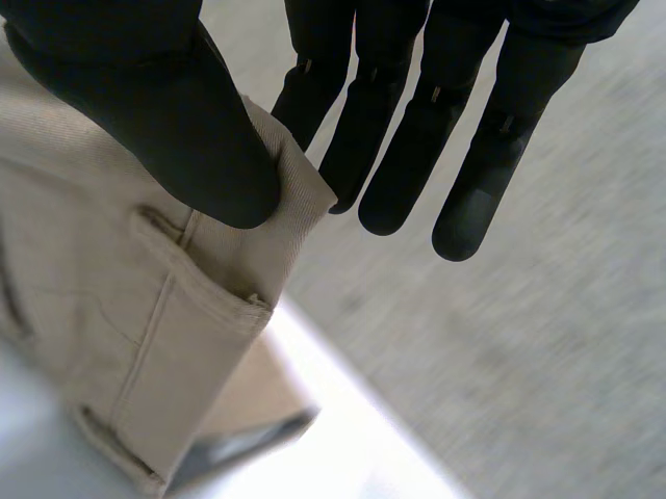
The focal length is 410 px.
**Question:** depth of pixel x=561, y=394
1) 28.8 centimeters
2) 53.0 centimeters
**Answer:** 2)

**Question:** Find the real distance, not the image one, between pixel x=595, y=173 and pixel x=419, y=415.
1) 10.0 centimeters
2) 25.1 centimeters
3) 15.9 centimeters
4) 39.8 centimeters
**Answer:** 4)

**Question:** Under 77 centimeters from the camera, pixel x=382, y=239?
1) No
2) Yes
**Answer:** 2)

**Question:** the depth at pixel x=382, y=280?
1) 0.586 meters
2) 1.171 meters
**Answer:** 1)

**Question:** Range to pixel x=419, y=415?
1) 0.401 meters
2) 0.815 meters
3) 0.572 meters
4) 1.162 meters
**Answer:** 3)

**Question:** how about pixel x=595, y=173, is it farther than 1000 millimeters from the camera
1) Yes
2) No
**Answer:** 2)

